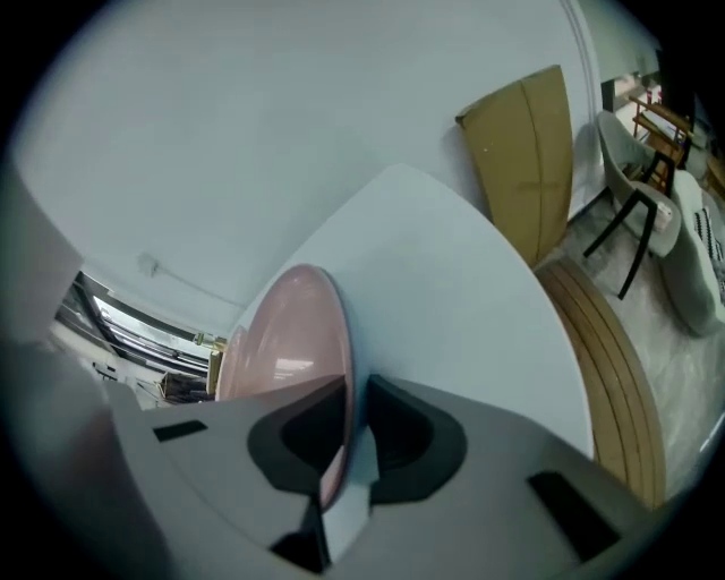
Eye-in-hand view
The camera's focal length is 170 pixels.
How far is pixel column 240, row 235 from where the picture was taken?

The depth of pixel column 240, row 235 is 48.4 cm.

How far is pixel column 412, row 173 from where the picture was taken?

The depth of pixel column 412, row 173 is 23.5 cm.

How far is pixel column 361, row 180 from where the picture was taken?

The depth of pixel column 361, row 180 is 44.7 cm.

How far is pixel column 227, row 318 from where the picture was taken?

The depth of pixel column 227, row 318 is 77.9 cm.

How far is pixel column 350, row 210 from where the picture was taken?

The depth of pixel column 350, row 210 is 32.5 cm.

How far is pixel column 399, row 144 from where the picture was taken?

The depth of pixel column 399, row 144 is 38.2 cm.

